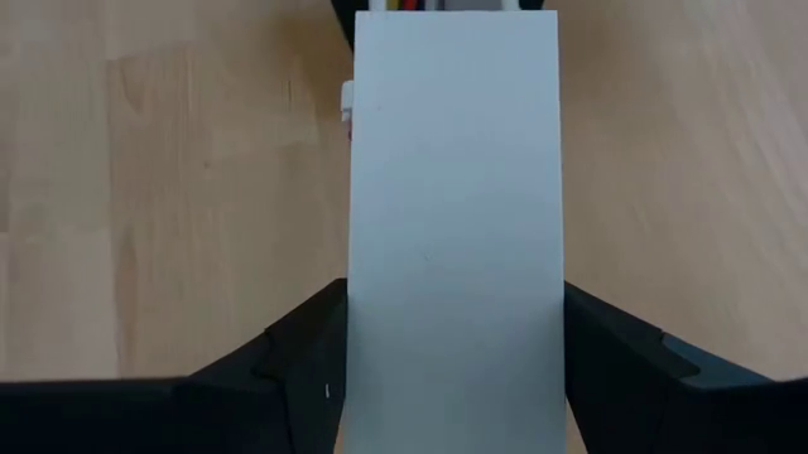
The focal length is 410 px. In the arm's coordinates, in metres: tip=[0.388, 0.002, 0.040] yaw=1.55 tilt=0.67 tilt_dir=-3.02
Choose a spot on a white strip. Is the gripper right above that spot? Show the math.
White strip: at (456, 270)
Where the gripper would land: (445, 298)
Gap right in the picture ≈ 0.003 m
Gap up in the picture ≈ 0.004 m
Picture right, in the arm's axes = (cos(yaw), sin(yaw)) = (cos(1.55), sin(1.55)) = (0.021, 1.000)
Picture up, in the arm's axes = (-sin(yaw), cos(yaw)) = (-1.000, 0.021)
Move = gap right · picture right + gap up · picture up = 0.003 · (0.021, 1.000) + 0.004 · (-1.000, 0.021) = (-0.004, 0.003) m
Target = tip + move = (0.388, 0.002) + (-0.004, 0.003) = (0.384, 0.005) m
Distance to move = √((-0.004)² + 0.003²) = 0.005 m
Lined up (within 0.02 m)? 0.005 < 0.02, so yes
